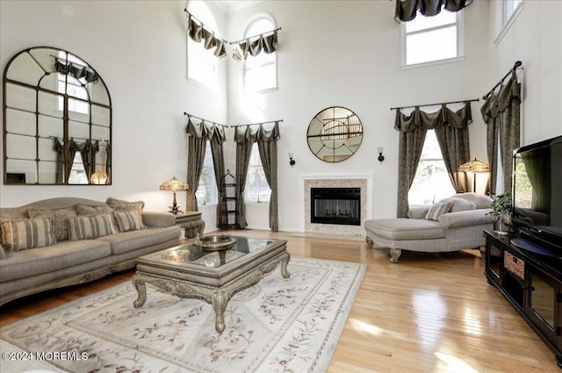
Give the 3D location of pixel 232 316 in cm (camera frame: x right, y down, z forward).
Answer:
(-42, 112, 242)

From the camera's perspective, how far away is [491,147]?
4633mm

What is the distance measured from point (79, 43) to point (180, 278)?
12.5ft

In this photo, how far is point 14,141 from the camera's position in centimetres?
329

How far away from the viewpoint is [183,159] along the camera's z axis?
5.74 metres

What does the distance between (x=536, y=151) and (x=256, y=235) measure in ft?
15.4

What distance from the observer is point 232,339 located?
207 cm

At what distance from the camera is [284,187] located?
6.60 m

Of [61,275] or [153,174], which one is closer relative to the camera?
[61,275]

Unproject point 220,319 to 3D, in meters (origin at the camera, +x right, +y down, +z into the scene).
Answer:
(-0.46, 1.02, 2.13)

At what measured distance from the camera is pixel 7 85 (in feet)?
10.6

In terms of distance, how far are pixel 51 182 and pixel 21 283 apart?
5.04 feet

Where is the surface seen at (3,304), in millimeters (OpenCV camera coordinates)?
(-2516, 1069, 2543)

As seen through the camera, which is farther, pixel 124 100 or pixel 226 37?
pixel 226 37

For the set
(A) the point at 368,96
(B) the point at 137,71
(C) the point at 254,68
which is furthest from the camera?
(C) the point at 254,68

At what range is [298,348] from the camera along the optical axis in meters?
1.95

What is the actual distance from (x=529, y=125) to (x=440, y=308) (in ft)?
8.65

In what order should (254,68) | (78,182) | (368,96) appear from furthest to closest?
(254,68), (368,96), (78,182)

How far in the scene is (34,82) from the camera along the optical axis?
3.48 meters

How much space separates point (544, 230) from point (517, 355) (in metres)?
1.05

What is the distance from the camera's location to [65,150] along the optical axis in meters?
3.76

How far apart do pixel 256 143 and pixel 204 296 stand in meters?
5.03

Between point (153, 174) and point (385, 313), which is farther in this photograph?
point (153, 174)
